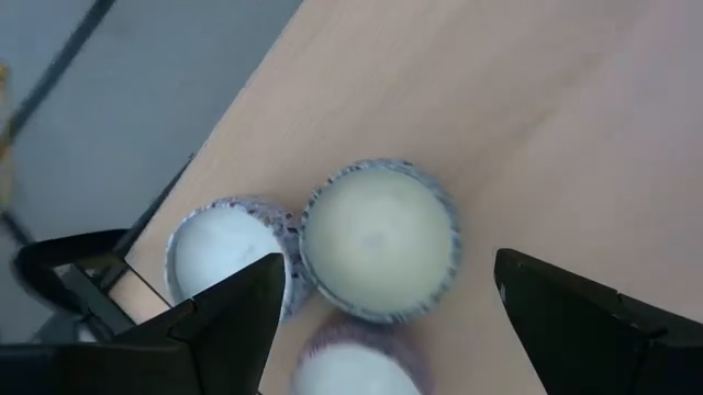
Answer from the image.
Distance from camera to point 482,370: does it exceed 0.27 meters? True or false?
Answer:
false
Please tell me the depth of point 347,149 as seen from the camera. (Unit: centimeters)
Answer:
15.9 centimeters
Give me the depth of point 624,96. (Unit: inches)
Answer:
5.2 inches
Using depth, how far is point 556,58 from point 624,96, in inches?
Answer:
1.1 inches
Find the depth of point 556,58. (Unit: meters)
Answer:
0.136 meters
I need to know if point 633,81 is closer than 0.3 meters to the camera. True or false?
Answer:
true
